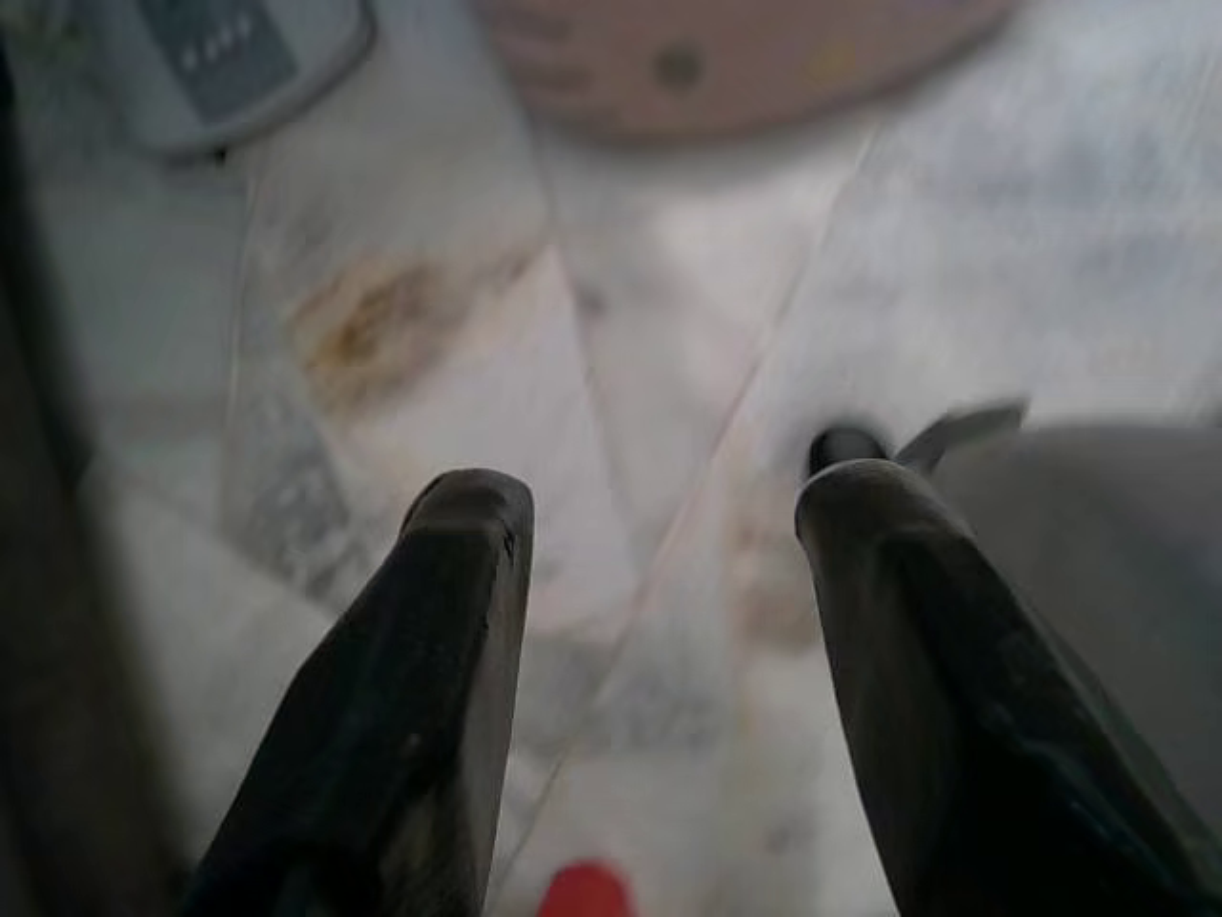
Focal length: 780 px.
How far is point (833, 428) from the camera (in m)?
0.617
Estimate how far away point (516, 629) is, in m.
0.090
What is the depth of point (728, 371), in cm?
62.8
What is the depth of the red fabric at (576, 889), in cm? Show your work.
Real size ≈ 6.6 cm
Opposite edges: (548, 889), (627, 889)
Size in pixels = 627 - 548 = 79 px
Distance = focal length * real size / size in pixels = 780 * 6.6 / 79 = 65.2 cm
